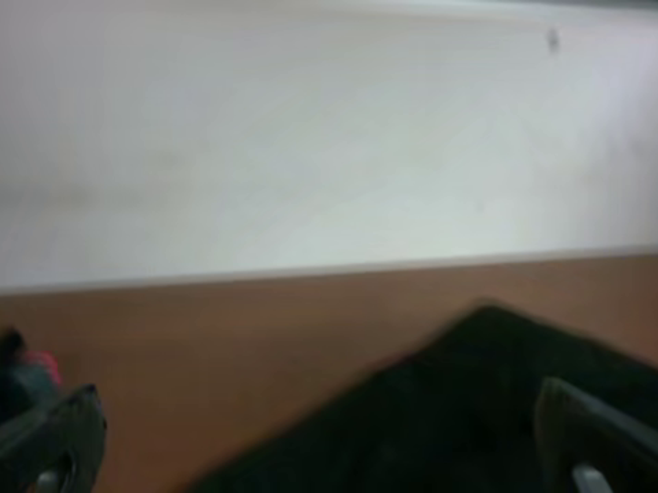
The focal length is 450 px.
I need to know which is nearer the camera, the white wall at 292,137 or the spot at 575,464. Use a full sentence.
The nearer to the camera, of the white wall at 292,137 and the spot at 575,464, is the spot at 575,464.
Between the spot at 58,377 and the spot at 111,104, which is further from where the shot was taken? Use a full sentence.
In terms of distance to the camera, between the spot at 111,104 and the spot at 58,377 the larger belongs to the spot at 111,104.
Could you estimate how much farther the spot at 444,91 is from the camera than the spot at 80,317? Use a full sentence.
Behind the spot at 80,317, at a greater camera distance, sits the spot at 444,91, by 9.1 cm.
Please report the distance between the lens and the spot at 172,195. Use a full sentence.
The camera sees the spot at 172,195 at a depth of 58.2 cm.
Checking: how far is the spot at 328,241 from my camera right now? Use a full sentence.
The estimated depth of the spot at 328,241 from the camera is 65.7 cm.
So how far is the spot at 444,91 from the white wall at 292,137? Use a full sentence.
A string stretched from the spot at 444,91 to the white wall at 292,137 would measure 22.0 cm.
